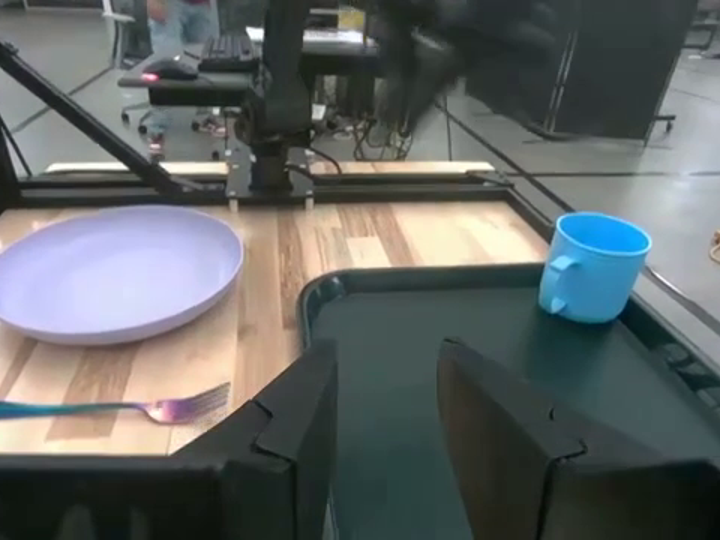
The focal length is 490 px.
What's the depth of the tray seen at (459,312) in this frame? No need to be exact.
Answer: Around 51cm
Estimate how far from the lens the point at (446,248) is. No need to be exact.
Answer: Around 63cm
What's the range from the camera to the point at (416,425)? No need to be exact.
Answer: Around 38cm
